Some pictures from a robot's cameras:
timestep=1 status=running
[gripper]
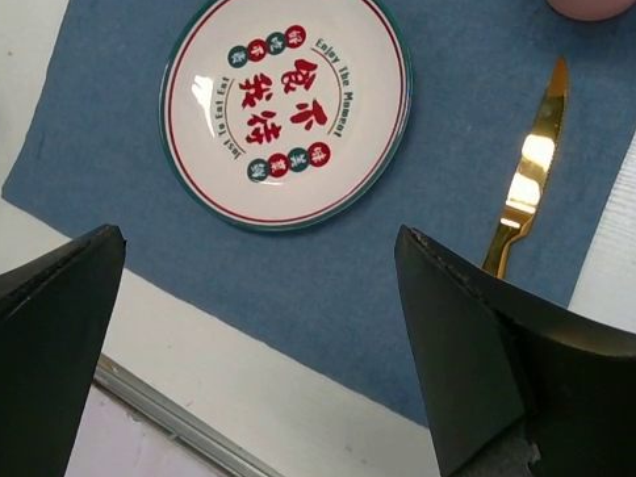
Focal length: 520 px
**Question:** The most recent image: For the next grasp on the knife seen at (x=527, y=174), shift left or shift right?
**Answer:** Right.

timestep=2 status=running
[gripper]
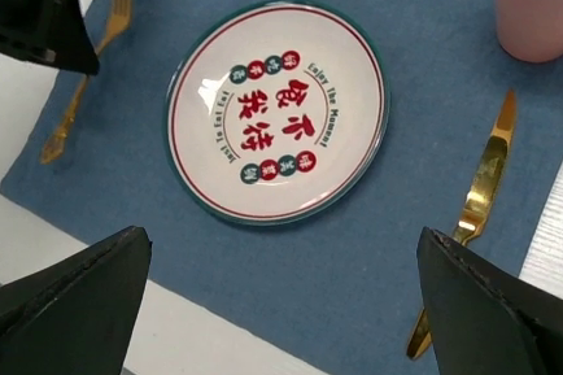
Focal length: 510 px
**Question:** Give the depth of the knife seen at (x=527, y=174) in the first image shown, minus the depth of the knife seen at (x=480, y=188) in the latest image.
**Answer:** -6 centimeters.

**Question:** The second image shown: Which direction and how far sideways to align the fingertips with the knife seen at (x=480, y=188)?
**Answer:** Right 14 centimeters.

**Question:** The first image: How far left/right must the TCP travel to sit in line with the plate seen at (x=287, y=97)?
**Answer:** Right 1 centimeter.

